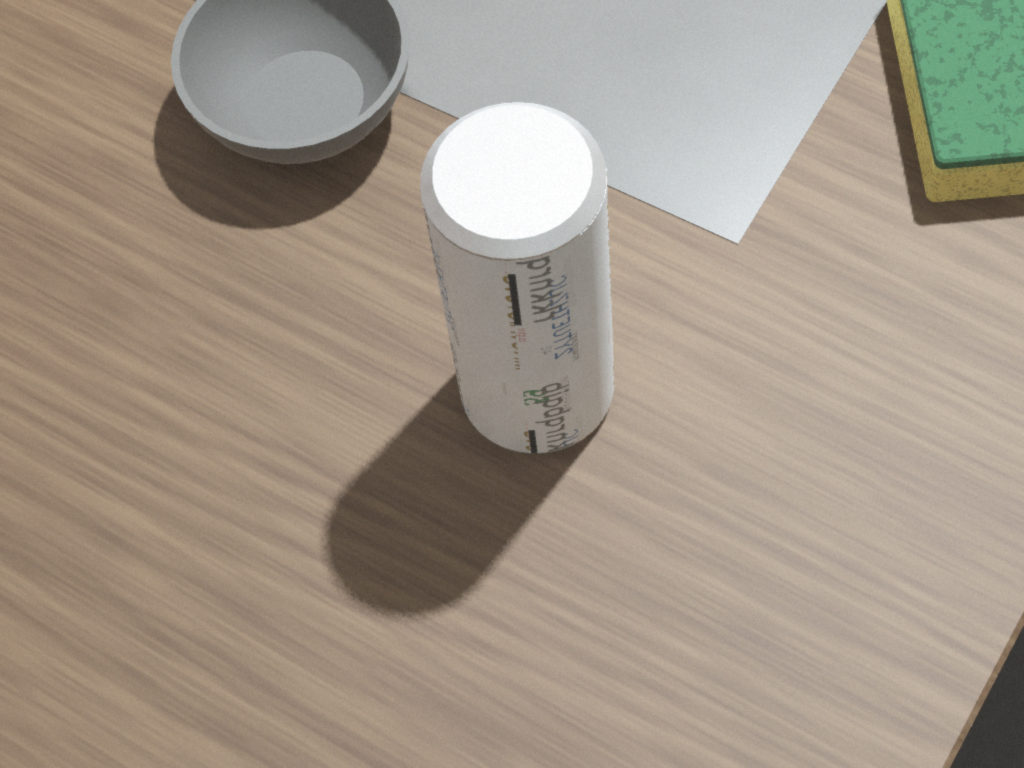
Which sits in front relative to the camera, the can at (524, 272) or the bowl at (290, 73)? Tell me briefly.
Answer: The can, I think.
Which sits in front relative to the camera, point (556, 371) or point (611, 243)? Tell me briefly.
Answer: Point (556, 371), I think.
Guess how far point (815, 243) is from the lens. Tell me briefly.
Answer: About 26.0 inches.
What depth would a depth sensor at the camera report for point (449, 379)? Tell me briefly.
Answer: Estimated at 25.3 inches.
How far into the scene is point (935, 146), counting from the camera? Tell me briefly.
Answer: 25.3 inches from the camera.
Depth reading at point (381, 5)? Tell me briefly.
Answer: Maybe 27.0 inches.
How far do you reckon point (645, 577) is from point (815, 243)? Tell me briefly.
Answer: Roughly 5.6 inches in a straight line.
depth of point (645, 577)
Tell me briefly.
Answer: About 23.8 inches.
